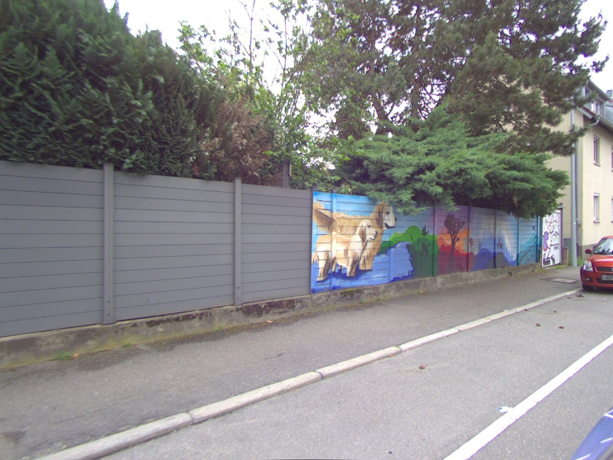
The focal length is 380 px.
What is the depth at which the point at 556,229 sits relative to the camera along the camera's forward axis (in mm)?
15536

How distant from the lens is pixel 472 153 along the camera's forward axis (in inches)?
317

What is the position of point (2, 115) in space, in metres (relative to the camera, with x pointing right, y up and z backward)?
(-3.08, 1.11, -3.89)

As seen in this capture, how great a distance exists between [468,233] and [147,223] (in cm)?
871

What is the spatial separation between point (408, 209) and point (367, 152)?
1.51 metres

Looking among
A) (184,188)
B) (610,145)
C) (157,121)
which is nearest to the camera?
(157,121)

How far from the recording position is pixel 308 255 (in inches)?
267

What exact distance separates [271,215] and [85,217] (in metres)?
2.68

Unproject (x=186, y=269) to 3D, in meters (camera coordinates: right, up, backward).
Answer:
(-1.67, -0.53, -5.30)

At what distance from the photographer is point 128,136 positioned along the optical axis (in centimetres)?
461

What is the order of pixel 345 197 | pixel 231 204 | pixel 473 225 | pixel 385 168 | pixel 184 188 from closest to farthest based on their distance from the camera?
pixel 184 188, pixel 231 204, pixel 345 197, pixel 385 168, pixel 473 225

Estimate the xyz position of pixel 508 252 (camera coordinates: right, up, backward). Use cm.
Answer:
(670, -72, -1249)

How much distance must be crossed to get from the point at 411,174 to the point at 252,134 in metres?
4.29

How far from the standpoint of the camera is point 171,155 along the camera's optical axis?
17.3 feet

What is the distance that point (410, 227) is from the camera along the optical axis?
28.9 feet

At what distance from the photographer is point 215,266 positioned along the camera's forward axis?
5581 mm

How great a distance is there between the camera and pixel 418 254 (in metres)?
9.07

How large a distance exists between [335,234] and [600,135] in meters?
19.7

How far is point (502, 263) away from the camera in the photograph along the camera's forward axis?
1206 cm

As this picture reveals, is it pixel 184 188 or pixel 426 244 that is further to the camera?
pixel 426 244

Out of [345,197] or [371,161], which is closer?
[345,197]

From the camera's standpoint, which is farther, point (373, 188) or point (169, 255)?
point (373, 188)

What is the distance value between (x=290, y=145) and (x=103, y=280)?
140 inches
